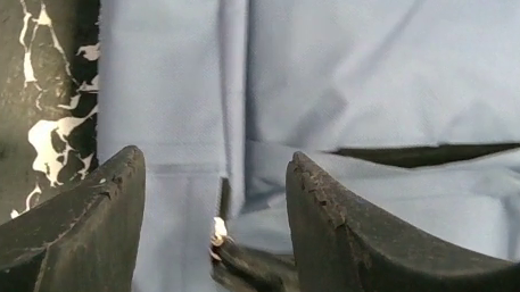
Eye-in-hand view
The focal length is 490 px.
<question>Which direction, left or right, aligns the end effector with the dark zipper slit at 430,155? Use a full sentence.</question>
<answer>To center on the dark zipper slit at 430,155, the arm must translate right.</answer>
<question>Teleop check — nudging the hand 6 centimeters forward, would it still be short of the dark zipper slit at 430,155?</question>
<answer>yes</answer>
